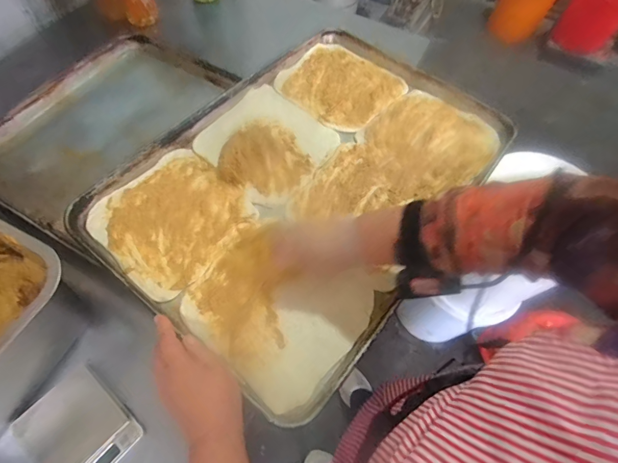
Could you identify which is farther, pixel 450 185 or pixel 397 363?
pixel 397 363

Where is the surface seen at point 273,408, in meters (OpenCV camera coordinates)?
(-0.038, 0.191, 0.398)

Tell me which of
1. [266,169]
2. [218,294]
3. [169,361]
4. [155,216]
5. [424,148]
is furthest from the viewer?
[424,148]

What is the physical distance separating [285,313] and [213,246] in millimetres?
131

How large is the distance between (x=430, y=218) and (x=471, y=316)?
994mm

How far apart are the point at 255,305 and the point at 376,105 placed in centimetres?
40.8

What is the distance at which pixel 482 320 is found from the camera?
122.0cm

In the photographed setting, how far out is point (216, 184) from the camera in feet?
1.753

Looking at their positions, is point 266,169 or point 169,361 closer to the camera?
point 169,361

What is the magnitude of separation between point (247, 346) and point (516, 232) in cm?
29.9

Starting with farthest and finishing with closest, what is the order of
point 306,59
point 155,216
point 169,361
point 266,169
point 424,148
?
point 306,59, point 424,148, point 266,169, point 155,216, point 169,361

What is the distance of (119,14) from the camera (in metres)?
0.824

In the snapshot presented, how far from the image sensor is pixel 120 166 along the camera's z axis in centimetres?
50.7

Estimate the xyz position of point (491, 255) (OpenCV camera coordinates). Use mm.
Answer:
(166, 22, 346)

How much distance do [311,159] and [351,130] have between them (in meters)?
0.092

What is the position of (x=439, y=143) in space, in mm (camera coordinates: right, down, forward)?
(212, -145, 617)

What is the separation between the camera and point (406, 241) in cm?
38.3

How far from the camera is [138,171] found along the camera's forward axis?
1.716 feet

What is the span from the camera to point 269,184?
0.540 metres

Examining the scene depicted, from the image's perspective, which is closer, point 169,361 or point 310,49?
point 169,361

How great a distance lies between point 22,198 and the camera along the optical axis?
0.533 meters

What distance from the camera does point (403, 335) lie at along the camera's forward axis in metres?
1.345

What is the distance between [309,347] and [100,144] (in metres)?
0.458
